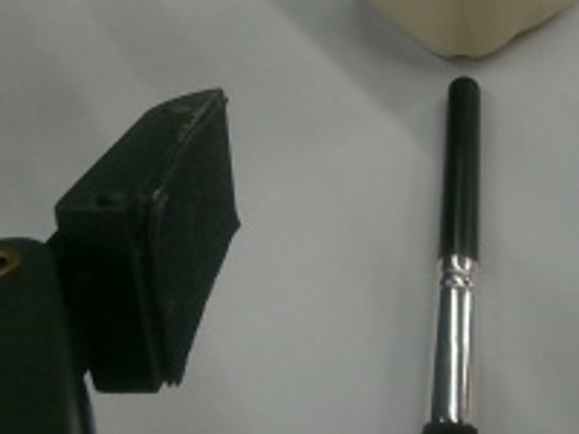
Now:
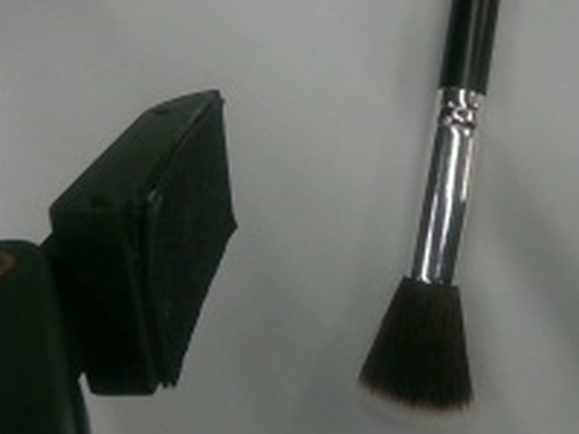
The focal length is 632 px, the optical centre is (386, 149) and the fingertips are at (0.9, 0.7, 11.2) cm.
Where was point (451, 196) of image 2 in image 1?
[457, 343]
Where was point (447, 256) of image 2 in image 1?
[461, 394]
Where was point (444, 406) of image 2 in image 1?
out of view
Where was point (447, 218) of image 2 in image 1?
[456, 363]
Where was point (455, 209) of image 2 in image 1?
[462, 354]
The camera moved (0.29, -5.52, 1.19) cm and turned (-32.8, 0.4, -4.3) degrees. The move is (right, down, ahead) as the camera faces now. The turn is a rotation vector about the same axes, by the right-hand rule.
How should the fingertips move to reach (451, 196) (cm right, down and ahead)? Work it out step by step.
In image 1: (457, 343)
Lens distortion: small
Corrected for the turn = (457, 343) rotated by (32.8, -0.4, 4.3) degrees = (451, -24)
Disparity in y = -24 - 196 = -220 px
Pixels from centre = -24 - 149 = -173 px
Depth = (focal length * move down - pixels from centre * move ahead) / disparity = (632 * (-5.52) - (-173) * 1.19) / (-220) = (-3488.64 - (-205.87)) / (-220) = -3282.77 / (-220) = 14.9 cm
Right of the camera = (x - centre x) * depth / focal length = (451 - 386) * 14.9 / 632 = 1.5 cm
Down from the camera = (y - centre y) * depth / focal length = (196 - 149) * 14.9 / 632 = 1.1 cm
Offset = (right, down, depth) - fingertips = (1.5, 1.1, 14.9) - (0.9, 0.7, 11.2) = (0.6, 0.4, 3.7) cm
If I closed now, would that point be between the fingertips? no
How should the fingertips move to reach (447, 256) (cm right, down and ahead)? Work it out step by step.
In image 1: (461, 394)
Lens distortion: small
Corrected for the turn = (461, 394) rotated by (32.8, -0.4, 4.3) degrees = (449, 24)
Disparity in y = 24 - 256 = -232 px
Pixels from centre = 24 - 149 = -125 px
Depth = (focal length * move down - pixels from centre * move ahead) / disparity = (632 * (-5.52) - (-125) * 1.19) / (-232) = (-3488.64 - (-148.75)) / (-232) = -3339.89 / (-232) = 14.4 cm
Right of the camera = (x - centre x) * depth / focal length = (447 - 386) * 14.4 / 632 = 1.4 cm
Down from the camera = (y - centre y) * depth / focal length = (256 - 149) * 14.4 / 632 = 2.4 cm
Offset = (right, down, depth) - fingertips = (1.4, 2.4, 14.4) - (0.9, 0.7, 11.2) = (0.5, 1.7, 3.2) cm
If I closed now, would that point be between the fingertips? no
